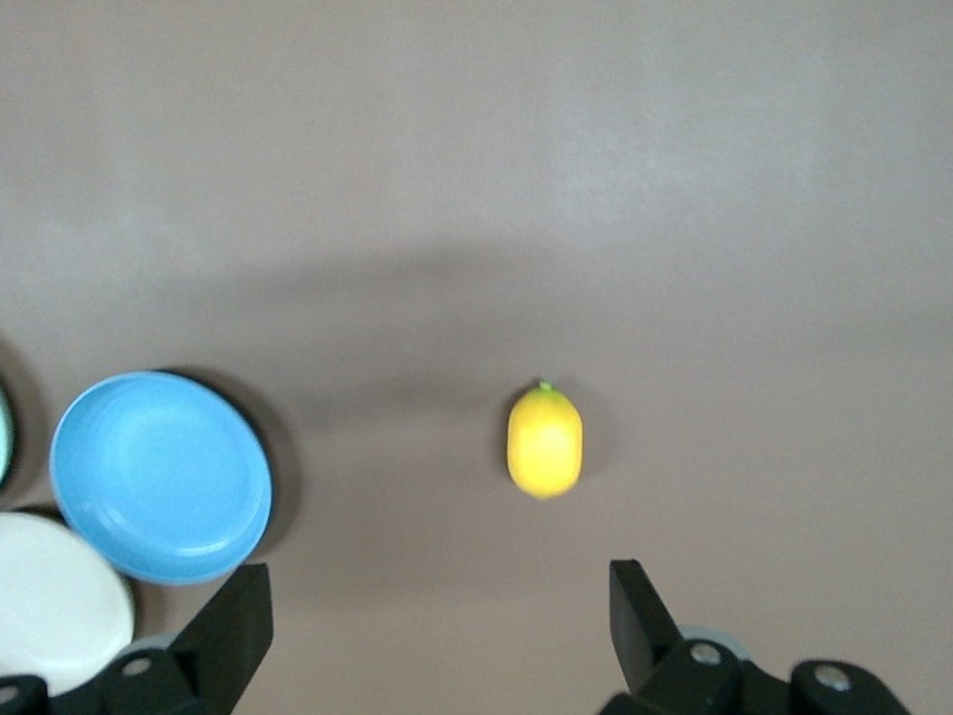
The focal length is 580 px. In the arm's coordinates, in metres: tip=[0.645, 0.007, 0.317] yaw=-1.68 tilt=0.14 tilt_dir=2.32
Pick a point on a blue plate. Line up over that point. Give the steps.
Blue plate: pixel (157, 465)
Where the gripper would land: (498, 346)
Error right in the picture: about -0.305 m
Error up in the picture: about -0.107 m
Picture right, in the arm's axes = (cos(yaw), sin(yaw)) = (cos(-1.68), sin(-1.68)) = (-0.109, -0.994)
Picture up, in the arm's axes = (-sin(yaw), cos(yaw)) = (0.994, -0.109)
Move = error right * picture right + error up * picture up = -0.305 * (-0.109, -0.994) + (-0.107) * (0.994, -0.109) = (-0.073, 0.315) m
New position = tip + move = (0.645, 0.007) + (-0.073, 0.315) = (0.572, 0.322) m
Length of the move = sqrt((-0.073)^2 + 0.315^2) = 0.323 m
Lined up already (within 0.02 m)? 0.323 >= 0.02, so no
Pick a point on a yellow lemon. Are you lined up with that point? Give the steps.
Yellow lemon: pixel (544, 435)
Where the gripper would land: (498, 346)
Error right in the picture: about 0.037 m
Error up in the picture: about -0.055 m
Picture right, in the arm's axes = (cos(yaw), sin(yaw)) = (cos(-1.68), sin(-1.68)) = (-0.109, -0.994)
Picture up, in the arm's axes = (-sin(yaw), cos(yaw)) = (0.994, -0.109)
Move = error right * picture right + error up * picture up = 0.037 * (-0.109, -0.994) + (-0.055) * (0.994, -0.109) = (-0.059, -0.031) m
New position = tip + move = (0.645, 0.007) + (-0.059, -0.031) = (0.586, -0.024) m
Length of the move = sqrt((-0.059)^2 + (-0.031)^2) = 0.067 m
Lined up (within 0.02 m)? 0.067 >= 0.02, so no
